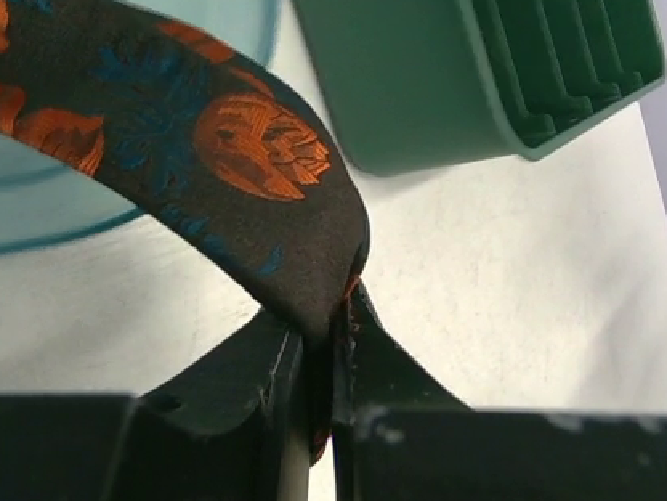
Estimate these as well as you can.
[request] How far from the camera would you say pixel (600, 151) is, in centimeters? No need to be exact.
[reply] The depth of pixel (600, 151) is 56 cm.
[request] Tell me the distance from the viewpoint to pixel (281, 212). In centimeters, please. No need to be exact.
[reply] Relative to the camera, pixel (281, 212) sits at a depth of 12 cm.
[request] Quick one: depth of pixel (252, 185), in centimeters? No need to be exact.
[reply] From the viewpoint of this photo, pixel (252, 185) is 12 cm away.
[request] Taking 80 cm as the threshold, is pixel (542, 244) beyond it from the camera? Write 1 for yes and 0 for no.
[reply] 0
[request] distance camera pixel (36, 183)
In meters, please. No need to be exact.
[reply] The camera is separated from pixel (36, 183) by 0.19 m.
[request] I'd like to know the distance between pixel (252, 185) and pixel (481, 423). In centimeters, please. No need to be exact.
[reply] Pixel (481, 423) lies at a distance from pixel (252, 185) of about 9 cm.
